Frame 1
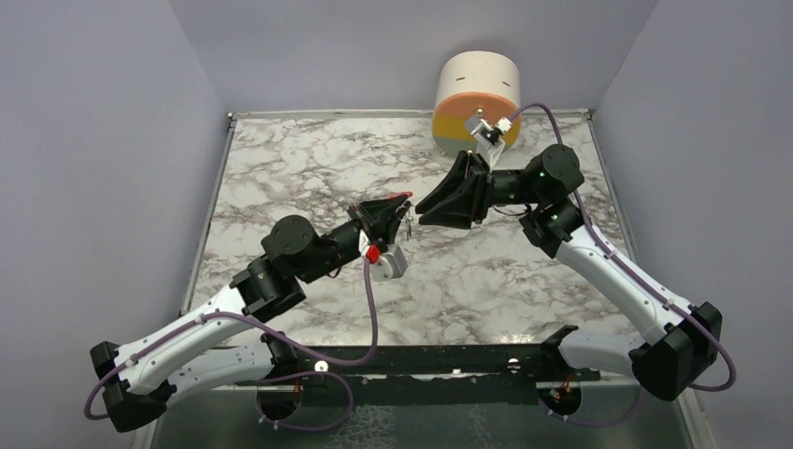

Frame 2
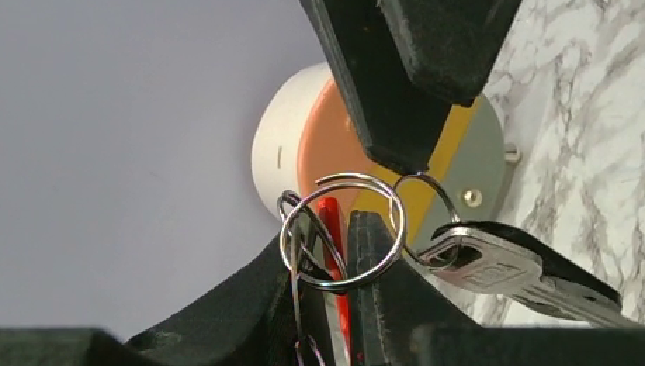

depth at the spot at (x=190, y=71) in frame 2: 72.0 cm
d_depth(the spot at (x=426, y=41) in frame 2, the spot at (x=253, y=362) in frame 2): 3.1 cm
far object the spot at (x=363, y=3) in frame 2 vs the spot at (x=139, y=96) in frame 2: the spot at (x=139, y=96) in frame 2
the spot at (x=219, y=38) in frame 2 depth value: 74.2 cm
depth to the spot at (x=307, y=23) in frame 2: 80.3 cm
